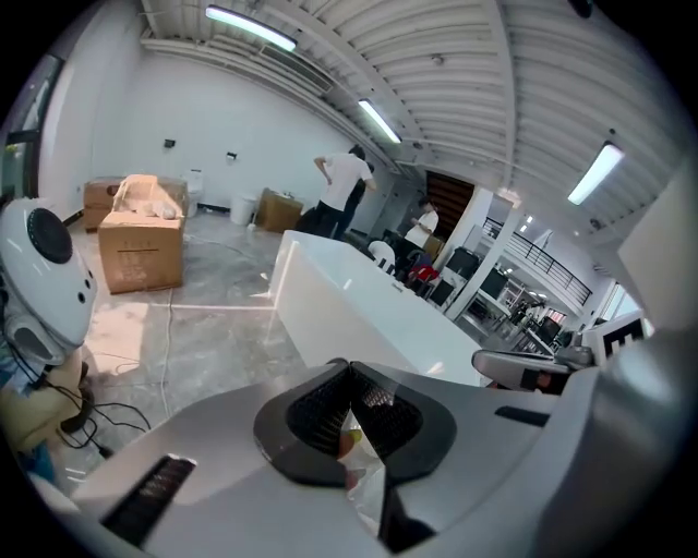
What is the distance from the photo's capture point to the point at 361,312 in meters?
0.655

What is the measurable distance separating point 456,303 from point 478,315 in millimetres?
582

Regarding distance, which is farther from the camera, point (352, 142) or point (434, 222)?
point (352, 142)

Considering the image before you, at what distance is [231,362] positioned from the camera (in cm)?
72.4

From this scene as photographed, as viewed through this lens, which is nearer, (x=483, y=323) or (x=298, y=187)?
(x=483, y=323)

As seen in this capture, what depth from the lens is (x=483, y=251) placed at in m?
6.177

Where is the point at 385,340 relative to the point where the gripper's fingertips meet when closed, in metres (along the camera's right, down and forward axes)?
(0.129, 0.164, 0.457)

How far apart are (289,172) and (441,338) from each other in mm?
3801

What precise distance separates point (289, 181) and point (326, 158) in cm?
182.1

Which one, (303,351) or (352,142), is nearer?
(303,351)

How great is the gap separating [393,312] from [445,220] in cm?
395.3

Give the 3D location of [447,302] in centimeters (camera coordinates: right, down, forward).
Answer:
(173.7, 38.0, 259.6)

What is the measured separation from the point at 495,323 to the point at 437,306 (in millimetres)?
1268

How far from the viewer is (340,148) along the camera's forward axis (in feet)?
10.707

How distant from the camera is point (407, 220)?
3.530 meters

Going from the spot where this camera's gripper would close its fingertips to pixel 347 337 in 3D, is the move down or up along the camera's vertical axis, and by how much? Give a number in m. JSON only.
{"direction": "down", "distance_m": 0.196}

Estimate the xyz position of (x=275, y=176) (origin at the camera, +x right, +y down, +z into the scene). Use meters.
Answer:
(-1.468, -2.133, 2.864)

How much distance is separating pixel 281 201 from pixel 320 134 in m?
1.858

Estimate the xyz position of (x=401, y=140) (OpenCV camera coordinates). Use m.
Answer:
(1.034, -2.692, 2.497)

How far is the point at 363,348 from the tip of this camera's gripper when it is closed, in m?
0.577

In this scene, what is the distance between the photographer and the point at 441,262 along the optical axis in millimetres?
3206

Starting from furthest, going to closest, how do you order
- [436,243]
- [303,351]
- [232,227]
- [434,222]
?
[436,243] > [434,222] > [232,227] > [303,351]

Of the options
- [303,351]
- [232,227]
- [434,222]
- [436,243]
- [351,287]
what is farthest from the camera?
[436,243]

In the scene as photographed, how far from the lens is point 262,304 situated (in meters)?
1.214

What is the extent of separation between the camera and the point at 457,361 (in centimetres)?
86.9

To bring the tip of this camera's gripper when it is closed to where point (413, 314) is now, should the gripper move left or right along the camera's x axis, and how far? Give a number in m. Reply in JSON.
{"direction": "right", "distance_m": 0.473}

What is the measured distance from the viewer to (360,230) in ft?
16.986
